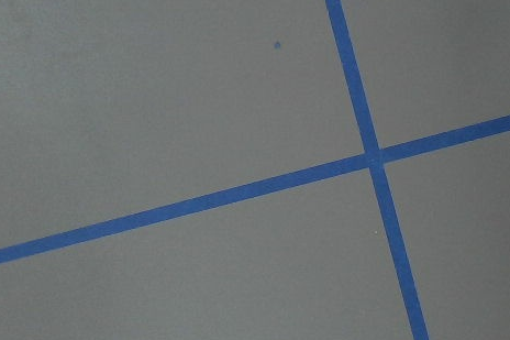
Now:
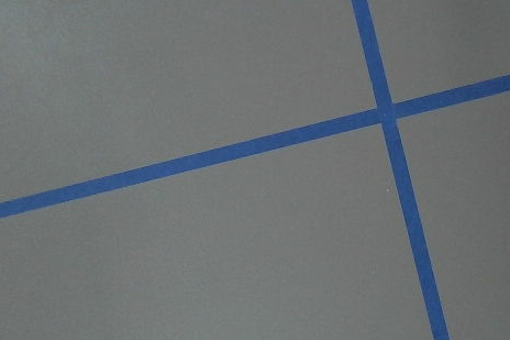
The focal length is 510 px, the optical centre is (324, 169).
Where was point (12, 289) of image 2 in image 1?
[16, 331]
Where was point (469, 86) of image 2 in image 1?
[453, 131]
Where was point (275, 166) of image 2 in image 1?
[268, 210]
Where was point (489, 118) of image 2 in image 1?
[472, 161]
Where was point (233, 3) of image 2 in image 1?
[226, 55]
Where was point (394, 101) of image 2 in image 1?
[380, 147]
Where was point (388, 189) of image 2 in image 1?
[377, 231]
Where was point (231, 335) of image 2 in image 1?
out of view
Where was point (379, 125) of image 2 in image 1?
[367, 170]
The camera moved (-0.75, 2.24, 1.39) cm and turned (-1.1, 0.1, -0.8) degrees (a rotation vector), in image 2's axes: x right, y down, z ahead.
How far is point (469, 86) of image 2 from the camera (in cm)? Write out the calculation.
In image 1: (453, 131)
Lens distortion: small
Corrected for the turn = (453, 131) rotated by (1.1, -0.1, 0.8) degrees = (453, 123)
Parallax in y = 123 - 86 = 37 px
Pixels from centre = 123 - 169 = -46 px
Depth = (focal length * move down - pixels from centre * move ahead) / parallax = (510 * 2.24 - (-46) * 1.39) / 37 = (1142.4 - (-63.94)) / 37 = 1206.34 / 37 = 32.6 cm
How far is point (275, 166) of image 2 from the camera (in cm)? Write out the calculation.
In image 1: (268, 210)
Lens distortion: small
Corrected for the turn = (268, 210) rotated by (1.1, -0.1, 0.8) degrees = (267, 199)
Parallax in y = 199 - 166 = 33 px
Pixels from centre = 199 - 169 = 30 px
Depth = (focal length * move down - pixels from centre * move ahead) / parallax = (510 * 2.24 - 30 * 1.39) / 33 = (1142.4 - 41.7) / 33 = 1100.7 / 33 = 33.4 cm
